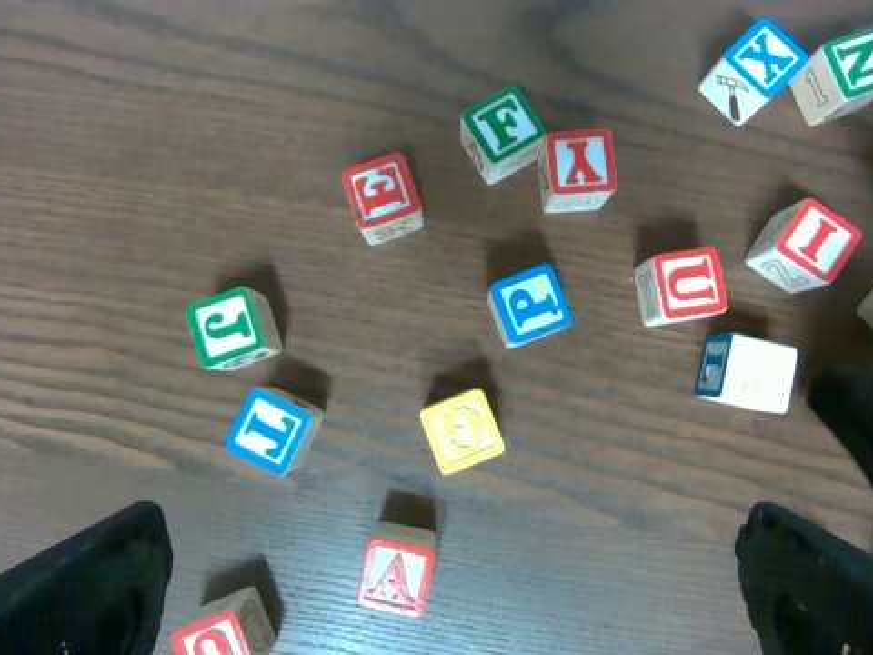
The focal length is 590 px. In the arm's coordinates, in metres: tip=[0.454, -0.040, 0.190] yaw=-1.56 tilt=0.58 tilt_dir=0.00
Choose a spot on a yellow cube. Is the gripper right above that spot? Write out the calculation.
Yellow cube: at (457, 419)
Where the gripper would land: (439, 450)
Gap right in the image: about 0.007 m
Gap up in the image: about 0.014 m
Image right, in the arm's axes = (cos(yaw), sin(yaw)) = (cos(-1.56), sin(-1.56)) = (0.011, -1.000)
Image up, in the arm's axes = (-sin(yaw), cos(yaw)) = (1.000, 0.011)
Move = gap right * image right + gap up * image up = 0.007 * (0.011, -1.000) + 0.014 * (1.000, 0.011) = (0.014, -0.007) m
Goal = tip + move = (0.454, -0.040) + (0.014, -0.007) = (0.468, -0.047) m
Length of the move = sqrt(0.014^2 + (-0.007)^2) = 0.016 m
Lined up (within 0.02 m)? 0.016 < 0.02, so yes
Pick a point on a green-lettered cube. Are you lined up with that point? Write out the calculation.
Green-lettered cube: at (231, 317)
Where the gripper would land: (439, 450)
Gap right in the image: about -0.094 m
Gap up in the image: about 0.058 m
Image right, in the arm's axes = (cos(yaw), sin(yaw)) = (cos(-1.56), sin(-1.56)) = (0.011, -1.000)
Image up, in the arm's axes = (-sin(yaw), cos(yaw)) = (1.000, 0.011)
Move = gap right * image right + gap up * image up = -0.094 * (0.011, -1.000) + 0.058 * (1.000, 0.011) = (0.057, 0.095) m
Goal = tip + move = (0.454, -0.040) + (0.057, 0.095) = (0.511, 0.055) m
Length of the move = sqrt(0.057^2 + 0.095^2) = 0.111 m
Lined up (within 0.02 m)? 0.111 >= 0.02, so no
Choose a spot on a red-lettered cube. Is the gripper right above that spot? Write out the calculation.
Red-lettered cube: at (377, 181)
Where the gripper would land: (439, 450)
Gap right in the image: about -0.031 m
Gap up in the image: about 0.121 m
Image right, in the arm's axes = (cos(yaw), sin(yaw)) = (cos(-1.56), sin(-1.56)) = (0.011, -1.000)
Image up, in the arm's axes = (-sin(yaw), cos(yaw)) = (1.000, 0.011)
Move = gap right * image right + gap up * image up = -0.031 * (0.011, -1.000) + 0.121 * (1.000, 0.011) = (0.121, 0.032) m
Goal = tip + move = (0.454, -0.040) + (0.121, 0.032) = (0.575, -0.008) m
Length of the move = sqrt(0.121^2 + 0.032^2) = 0.125 m
Lined up (within 0.02 m)? 0.125 >= 0.02, so no
